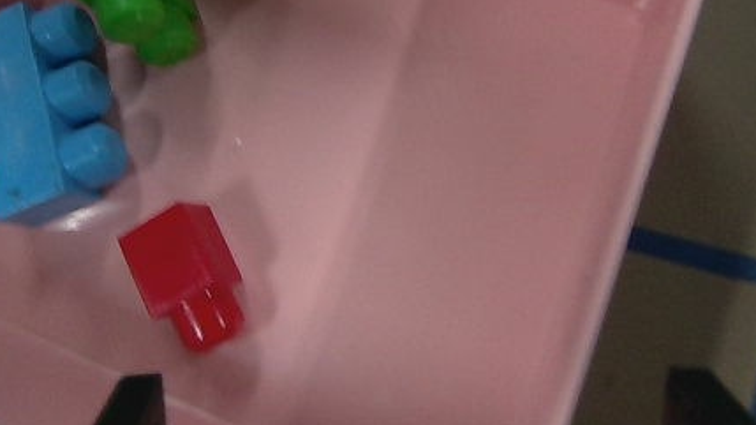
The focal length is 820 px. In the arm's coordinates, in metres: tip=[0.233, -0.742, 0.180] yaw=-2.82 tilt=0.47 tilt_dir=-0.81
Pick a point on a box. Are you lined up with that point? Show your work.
Box: at (413, 120)
Where the gripper would land: (476, 372)
Offset right in the picture ≈ -0.021 m
Offset up in the picture ≈ 0.103 m
Picture right, in the arm's axes = (cos(yaw), sin(yaw)) = (cos(-2.82), sin(-2.82)) = (-0.949, -0.316)
Picture up, in the arm's axes = (-sin(yaw), cos(yaw)) = (0.316, -0.949)
Move = offset right * picture right + offset up * picture up = -0.021 * (-0.949, -0.316) + 0.103 * (0.316, -0.949) = (0.052, -0.091) m
Goal = tip + move = (0.233, -0.742) + (0.052, -0.091) = (0.285, -0.833) m
Length of the move = sqrt(0.052^2 + (-0.091)^2) = 0.105 m
Lined up (within 0.02 m)? 0.105 >= 0.02, so no
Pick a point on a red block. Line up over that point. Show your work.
Red block: at (178, 258)
Where the gripper would land: (476, 372)
Offset right in the picture ≈ -0.112 m
Offset up in the picture ≈ 0.045 m
Picture right, in the arm's axes = (cos(yaw), sin(yaw)) = (cos(-2.82), sin(-2.82)) = (-0.949, -0.316)
Picture up, in the arm's axes = (-sin(yaw), cos(yaw)) = (0.316, -0.949)
Move = offset right * picture right + offset up * picture up = -0.112 * (-0.949, -0.316) + 0.045 * (0.316, -0.949) = (0.121, -0.007) m
Goal = tip + move = (0.233, -0.742) + (0.121, -0.007) = (0.354, -0.749) m
Length of the move = sqrt(0.121^2 + (-0.007)^2) = 0.121 m
Lined up to begin with (within 0.02 m)? 0.121 >= 0.02, so no
